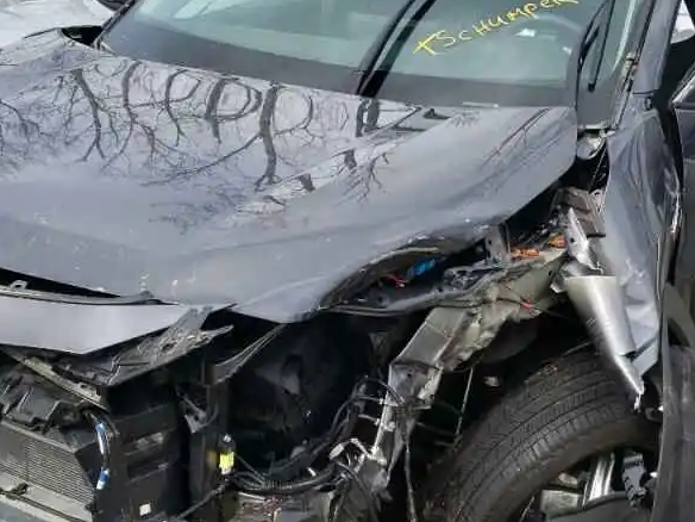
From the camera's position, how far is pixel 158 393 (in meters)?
2.32

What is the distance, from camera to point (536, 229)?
2846 mm

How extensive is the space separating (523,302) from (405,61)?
925 millimetres

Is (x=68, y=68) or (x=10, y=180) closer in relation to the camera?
(x=10, y=180)

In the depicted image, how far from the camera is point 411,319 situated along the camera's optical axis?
2612 millimetres

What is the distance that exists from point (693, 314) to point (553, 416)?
33.3 inches

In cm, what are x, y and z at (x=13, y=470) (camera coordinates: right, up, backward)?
(-67, -42, -247)

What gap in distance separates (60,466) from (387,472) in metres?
0.65

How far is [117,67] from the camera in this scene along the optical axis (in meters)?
3.47

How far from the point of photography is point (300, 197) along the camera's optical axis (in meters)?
2.54

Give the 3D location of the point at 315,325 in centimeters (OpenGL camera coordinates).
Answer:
(-7, -13, -255)

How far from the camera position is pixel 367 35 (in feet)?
11.4

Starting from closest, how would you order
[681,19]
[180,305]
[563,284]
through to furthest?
1. [180,305]
2. [563,284]
3. [681,19]

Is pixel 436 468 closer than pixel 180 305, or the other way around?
pixel 180 305

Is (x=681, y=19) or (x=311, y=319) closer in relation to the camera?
(x=311, y=319)

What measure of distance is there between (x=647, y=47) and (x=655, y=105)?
166 millimetres

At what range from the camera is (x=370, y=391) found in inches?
100

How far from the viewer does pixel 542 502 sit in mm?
2993

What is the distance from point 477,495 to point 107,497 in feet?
3.27

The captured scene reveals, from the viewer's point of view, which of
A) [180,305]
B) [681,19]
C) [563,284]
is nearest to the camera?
[180,305]

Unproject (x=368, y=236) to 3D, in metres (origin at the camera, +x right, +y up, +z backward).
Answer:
(0.04, 0.05, -2.43)

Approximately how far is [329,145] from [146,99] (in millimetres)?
583

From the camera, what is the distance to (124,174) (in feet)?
8.69
